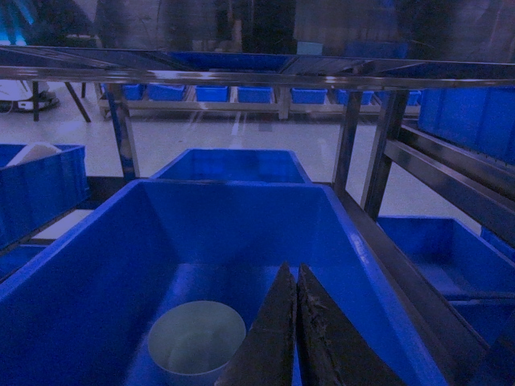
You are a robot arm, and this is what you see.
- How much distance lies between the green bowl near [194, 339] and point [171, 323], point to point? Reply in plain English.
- Measured in 3D, the distance from the green bowl near [194, 339] to point [171, 323] is 1.7 inches.
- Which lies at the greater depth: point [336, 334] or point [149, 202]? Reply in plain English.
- Depth comparison of point [336, 334] and point [149, 202]: the farther is point [149, 202].
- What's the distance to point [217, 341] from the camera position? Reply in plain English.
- The camera sees point [217, 341] at a depth of 17.5 inches.
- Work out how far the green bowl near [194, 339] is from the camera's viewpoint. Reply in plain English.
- The distance between the lens and the green bowl near [194, 339] is 17.6 inches.
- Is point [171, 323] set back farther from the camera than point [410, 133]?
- No.
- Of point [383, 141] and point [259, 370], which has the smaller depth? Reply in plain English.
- Of point [383, 141] and point [259, 370], the one in front from the camera's view is point [259, 370].
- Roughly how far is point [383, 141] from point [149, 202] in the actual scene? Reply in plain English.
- Measured in 3D, the distance from point [383, 141] to point [149, 202] is 26.6 inches.
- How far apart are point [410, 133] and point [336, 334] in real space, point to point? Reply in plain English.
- As the crow flies, point [410, 133] to point [336, 334] is 36.3 inches.
